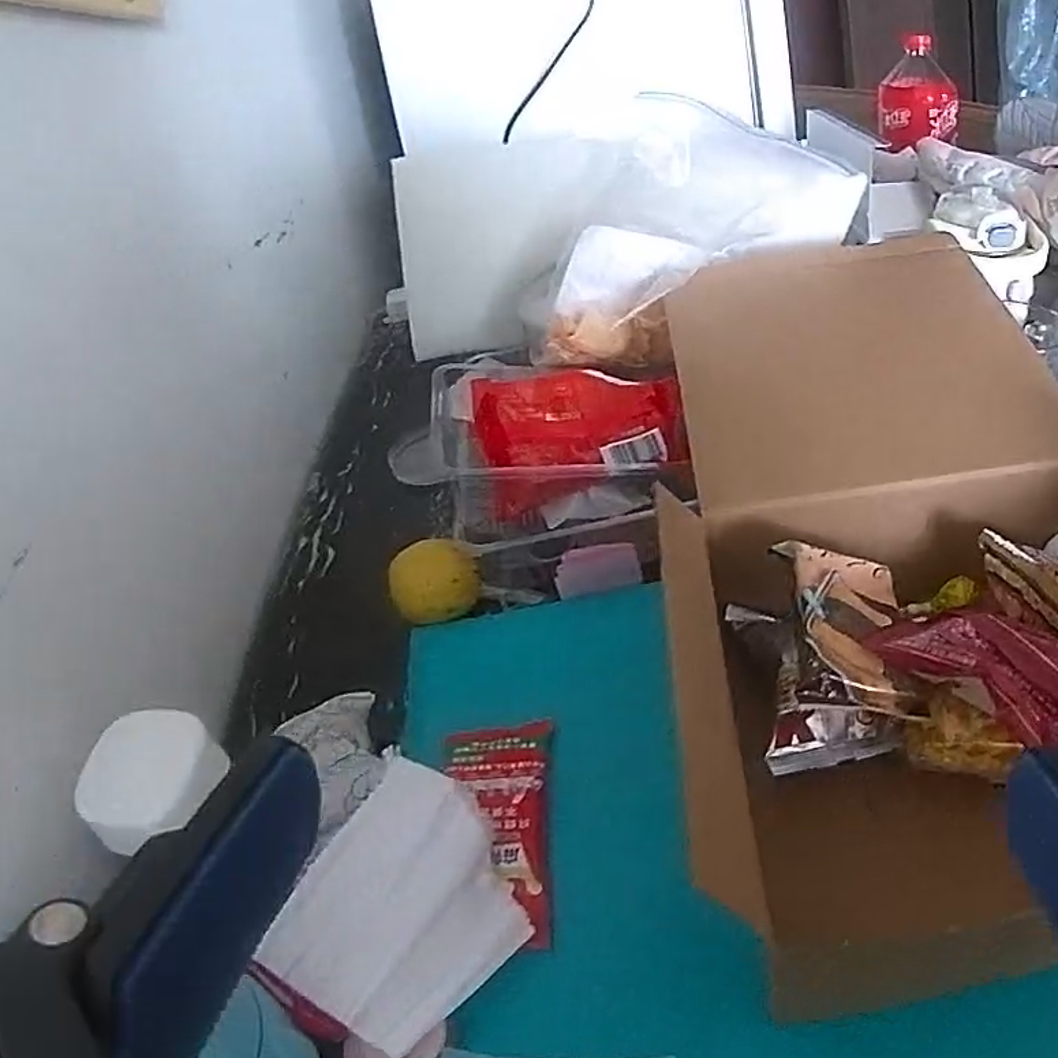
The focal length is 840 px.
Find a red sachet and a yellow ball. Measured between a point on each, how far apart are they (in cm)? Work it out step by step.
Red sachet: at (508, 807), depth: about 38.5 cm
Yellow ball: at (433, 582), depth: about 49.5 cm
Difference across the image: about 11.8 cm
Depth difference = 49.5 - 38.5 = 11.0 cm
Distance = sqrt(difference across the image^2 + depth difference^2) = sqrt(11.8^2 + 11.0^2) = 16.1 cm
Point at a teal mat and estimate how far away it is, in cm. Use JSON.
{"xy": [604, 670], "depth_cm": 46.2}
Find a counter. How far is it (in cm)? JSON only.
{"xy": [344, 507], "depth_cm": 65.1}
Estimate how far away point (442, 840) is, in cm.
34.9
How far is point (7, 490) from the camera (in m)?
0.31
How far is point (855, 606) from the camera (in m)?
0.38
